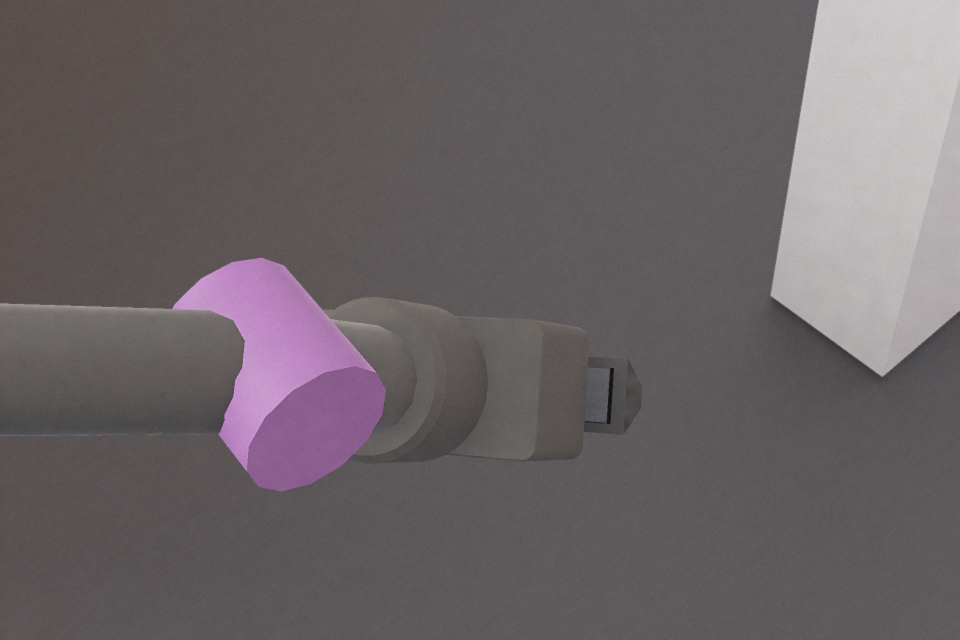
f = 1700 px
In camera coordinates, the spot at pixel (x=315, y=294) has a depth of 207 centimetres.
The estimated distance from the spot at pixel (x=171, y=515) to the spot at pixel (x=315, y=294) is 35 centimetres.
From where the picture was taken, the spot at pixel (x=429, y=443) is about 64 centimetres away.
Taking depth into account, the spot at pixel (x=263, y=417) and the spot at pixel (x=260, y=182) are 168 centimetres apart.
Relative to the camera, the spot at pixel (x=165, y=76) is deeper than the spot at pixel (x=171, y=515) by 45 centimetres.
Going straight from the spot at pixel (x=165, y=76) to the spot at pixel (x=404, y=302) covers 176 centimetres.
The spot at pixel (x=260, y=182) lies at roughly 219 centimetres from the camera.
